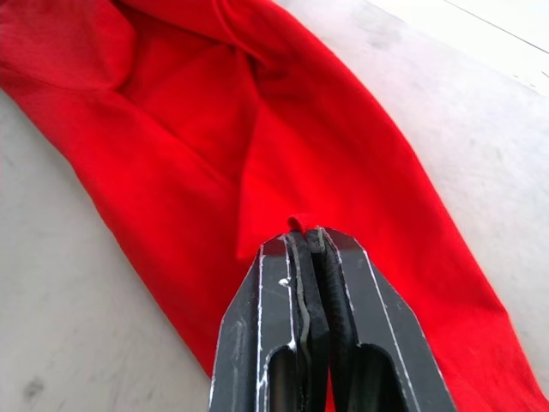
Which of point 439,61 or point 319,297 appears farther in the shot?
point 439,61

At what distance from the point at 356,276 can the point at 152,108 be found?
0.163 meters

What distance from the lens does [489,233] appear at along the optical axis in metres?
0.160

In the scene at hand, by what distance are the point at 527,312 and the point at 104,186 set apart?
20.2 cm

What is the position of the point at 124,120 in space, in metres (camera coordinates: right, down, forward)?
(-0.081, -0.046, 0.180)

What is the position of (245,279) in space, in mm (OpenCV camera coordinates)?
(-6, 16, 70)

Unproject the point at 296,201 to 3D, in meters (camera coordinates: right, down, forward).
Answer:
(0.010, -0.002, 0.156)

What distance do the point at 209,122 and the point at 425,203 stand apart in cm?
11.7

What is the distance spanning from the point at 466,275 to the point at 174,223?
0.423 ft

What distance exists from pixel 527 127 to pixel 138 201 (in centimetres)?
21.1

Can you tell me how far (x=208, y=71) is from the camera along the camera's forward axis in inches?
7.70

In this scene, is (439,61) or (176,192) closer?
(176,192)

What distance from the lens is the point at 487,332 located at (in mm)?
130

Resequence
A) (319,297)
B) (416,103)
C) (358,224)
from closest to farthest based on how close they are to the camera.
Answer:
(319,297) → (358,224) → (416,103)

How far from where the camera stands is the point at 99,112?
0.182 m

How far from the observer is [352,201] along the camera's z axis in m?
0.160

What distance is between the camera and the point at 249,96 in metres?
0.185

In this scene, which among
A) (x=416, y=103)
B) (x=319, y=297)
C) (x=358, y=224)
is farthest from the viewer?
(x=416, y=103)

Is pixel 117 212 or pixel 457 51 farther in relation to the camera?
pixel 457 51

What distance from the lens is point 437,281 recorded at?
14.1cm

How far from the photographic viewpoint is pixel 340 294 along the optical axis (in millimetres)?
65

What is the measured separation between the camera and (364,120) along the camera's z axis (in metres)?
0.166

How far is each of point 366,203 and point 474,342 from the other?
7.1 centimetres
